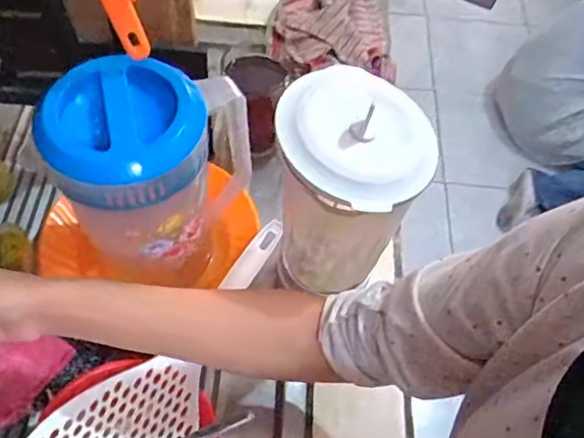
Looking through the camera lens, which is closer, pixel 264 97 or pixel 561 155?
pixel 264 97

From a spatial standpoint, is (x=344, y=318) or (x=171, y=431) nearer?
(x=344, y=318)

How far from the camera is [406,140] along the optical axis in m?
0.41

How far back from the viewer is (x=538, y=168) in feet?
5.82

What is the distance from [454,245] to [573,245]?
4.892 feet

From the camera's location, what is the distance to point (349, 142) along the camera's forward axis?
397 mm

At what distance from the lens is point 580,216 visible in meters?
0.29

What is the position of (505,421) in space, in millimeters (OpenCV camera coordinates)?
(112, 106, 300)

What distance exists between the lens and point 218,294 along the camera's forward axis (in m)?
0.43

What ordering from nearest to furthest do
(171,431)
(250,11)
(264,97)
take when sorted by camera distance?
(171,431) < (264,97) < (250,11)

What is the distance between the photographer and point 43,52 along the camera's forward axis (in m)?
0.53

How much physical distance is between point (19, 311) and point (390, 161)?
275 millimetres

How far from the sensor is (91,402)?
476mm

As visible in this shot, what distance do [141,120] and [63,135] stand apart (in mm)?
56

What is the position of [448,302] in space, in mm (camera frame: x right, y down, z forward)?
(95, 50, 347)

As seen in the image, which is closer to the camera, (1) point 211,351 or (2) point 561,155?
(1) point 211,351

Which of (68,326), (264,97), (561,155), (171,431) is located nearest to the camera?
(68,326)

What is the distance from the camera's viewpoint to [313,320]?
435 mm

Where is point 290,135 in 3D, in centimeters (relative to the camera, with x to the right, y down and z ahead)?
(-0.1, -5.6, 38.5)

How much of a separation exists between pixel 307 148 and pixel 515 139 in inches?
59.18

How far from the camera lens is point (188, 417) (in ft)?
1.57

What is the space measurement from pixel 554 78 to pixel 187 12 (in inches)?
56.82

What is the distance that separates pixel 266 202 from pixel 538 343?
1.456 ft
